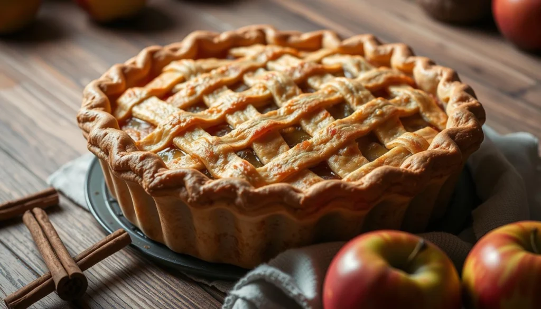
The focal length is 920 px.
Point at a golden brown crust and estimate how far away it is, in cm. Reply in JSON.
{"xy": [282, 194], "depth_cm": 50.4}
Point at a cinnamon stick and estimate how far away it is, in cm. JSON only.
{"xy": [56, 256], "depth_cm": 54.2}
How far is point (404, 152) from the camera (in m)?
0.547
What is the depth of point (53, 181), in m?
0.618
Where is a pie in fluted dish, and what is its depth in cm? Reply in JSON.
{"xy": [279, 139], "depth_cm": 55.8}
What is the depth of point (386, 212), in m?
0.530
